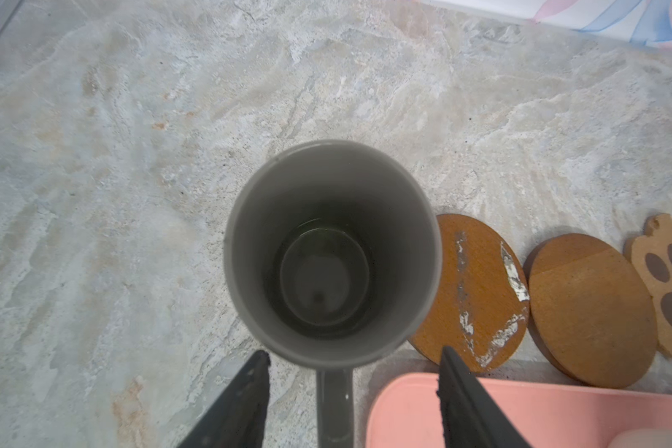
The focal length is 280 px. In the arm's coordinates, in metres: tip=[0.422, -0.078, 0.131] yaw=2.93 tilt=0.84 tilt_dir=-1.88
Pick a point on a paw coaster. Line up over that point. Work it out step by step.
Paw coaster: pixel (669, 251)
Spot straight below the gripper: (346, 366)
Gap right in the image: about 0.302 m
Gap up in the image: about 0.065 m
Image right, in the arm's axes = (cos(yaw), sin(yaw)) = (cos(2.93), sin(2.93)) = (-0.978, 0.210)
Image up, in the arm's axes = (-sin(yaw), cos(yaw)) = (-0.210, -0.978)
Move = gap right * image right + gap up * image up = 0.302 * (-0.978, 0.210) + 0.065 * (-0.210, -0.978) = (-0.309, 0.000) m
New position = tip + move = (0.422, -0.078) + (-0.309, 0.000) = (0.113, -0.078) m
Length of the move = sqrt((-0.309)^2 + 0.000^2) = 0.309 m
Lined up before the move (within 0.02 m)? 0.309 >= 0.02, so no
